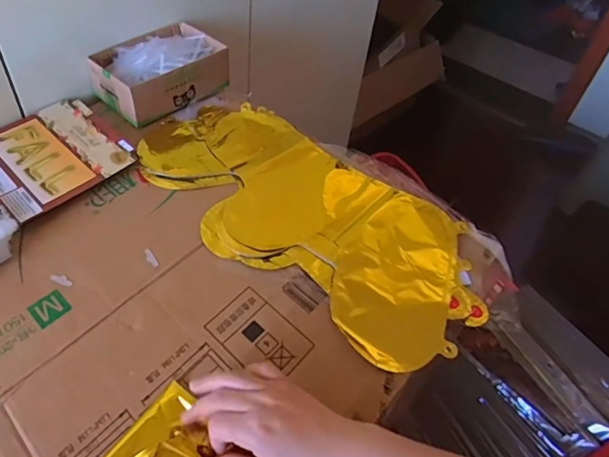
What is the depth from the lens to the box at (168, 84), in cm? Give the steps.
Edges: (97, 97), (226, 47)
Real span parallel to the image plane ~ 21.8 cm
Apparent span = sqrt((226 - 97)**2 + (97 - 47)**2) = 138 px
Focal length ~ 470 px
Depth = focal length * real span / apparent span = 470 * 21.8 / 138 = 74.2 cm
